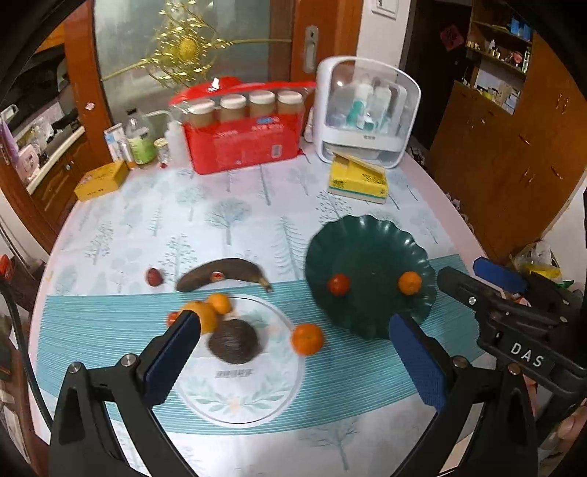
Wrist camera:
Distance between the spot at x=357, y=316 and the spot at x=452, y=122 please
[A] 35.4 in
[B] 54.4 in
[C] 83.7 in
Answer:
C
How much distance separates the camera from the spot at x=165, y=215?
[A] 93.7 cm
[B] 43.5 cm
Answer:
B
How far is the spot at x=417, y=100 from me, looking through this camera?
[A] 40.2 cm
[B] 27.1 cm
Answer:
A
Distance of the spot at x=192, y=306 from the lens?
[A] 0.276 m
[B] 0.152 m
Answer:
A
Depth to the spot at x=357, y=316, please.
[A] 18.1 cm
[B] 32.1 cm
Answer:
B
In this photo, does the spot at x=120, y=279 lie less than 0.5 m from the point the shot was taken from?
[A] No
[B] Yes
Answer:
B
